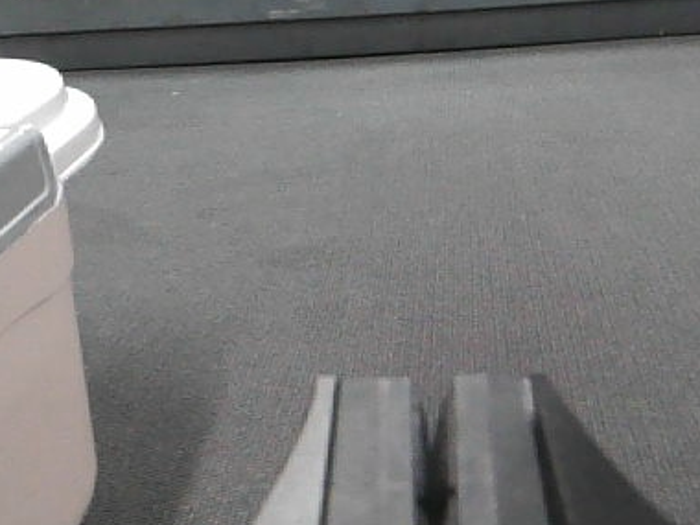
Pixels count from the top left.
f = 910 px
depth from camera for the point at (323, 135)
Give it in cm. Return JSON.
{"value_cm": 72.5}
depth from camera for the point at (544, 290)
Give it in cm. Return JSON.
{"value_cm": 44.4}
depth from camera for the point at (297, 505)
Give it in cm. Return JSON.
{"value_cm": 9.1}
depth from camera for the point at (402, 496)
Give it in cm. Return JSON.
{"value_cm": 9.0}
depth from camera for the point at (124, 67)
Give it in cm. Return JSON.
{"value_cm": 100.7}
depth from camera for the point at (349, 21)
Give it in cm. Return JSON.
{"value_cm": 92.3}
What is the depth value of the point at (540, 118)? Give it in cm. Return JSON.
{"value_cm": 69.6}
how far away is the point at (544, 290) from the point at (540, 118)
Give it in cm. Return JSON.
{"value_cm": 28.6}
